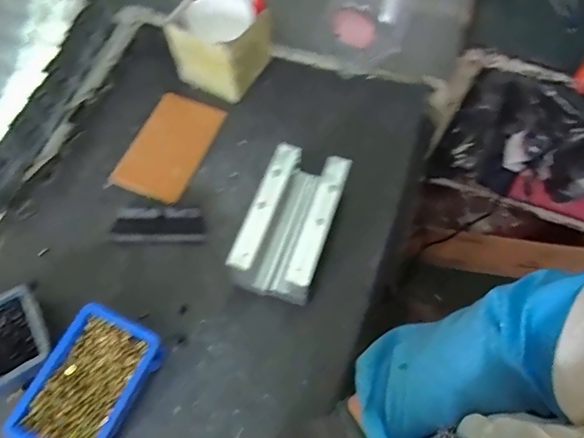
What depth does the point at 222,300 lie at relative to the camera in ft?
1.877

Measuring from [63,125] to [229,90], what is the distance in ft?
0.844

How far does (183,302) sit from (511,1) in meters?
0.868

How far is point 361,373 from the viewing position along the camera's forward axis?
44.2cm

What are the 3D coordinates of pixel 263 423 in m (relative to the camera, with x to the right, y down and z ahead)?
(-0.033, 0.231, 0.511)

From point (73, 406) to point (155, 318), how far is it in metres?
0.128

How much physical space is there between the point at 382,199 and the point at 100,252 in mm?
385

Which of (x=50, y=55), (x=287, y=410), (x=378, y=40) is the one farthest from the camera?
(x=378, y=40)

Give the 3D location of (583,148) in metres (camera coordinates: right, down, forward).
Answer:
(0.723, -0.174, 1.122)

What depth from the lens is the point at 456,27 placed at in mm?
878

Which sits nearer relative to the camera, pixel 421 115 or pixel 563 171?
pixel 421 115

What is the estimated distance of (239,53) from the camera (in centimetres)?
65.8

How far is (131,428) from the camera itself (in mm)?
507

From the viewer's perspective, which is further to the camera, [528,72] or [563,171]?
[563,171]

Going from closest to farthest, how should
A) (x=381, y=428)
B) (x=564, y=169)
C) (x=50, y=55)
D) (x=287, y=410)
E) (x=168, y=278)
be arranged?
(x=381, y=428) < (x=287, y=410) < (x=168, y=278) < (x=50, y=55) < (x=564, y=169)

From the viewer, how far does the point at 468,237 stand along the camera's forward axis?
1237mm

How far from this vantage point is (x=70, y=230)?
613 millimetres

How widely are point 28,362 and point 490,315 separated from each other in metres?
0.470

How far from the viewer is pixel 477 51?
818 millimetres

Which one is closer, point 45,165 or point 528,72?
point 45,165

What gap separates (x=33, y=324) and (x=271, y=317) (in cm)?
27.1

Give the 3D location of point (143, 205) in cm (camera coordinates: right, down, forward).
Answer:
(-20.4, -1.8, 62.0)

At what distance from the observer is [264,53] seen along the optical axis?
74.3cm
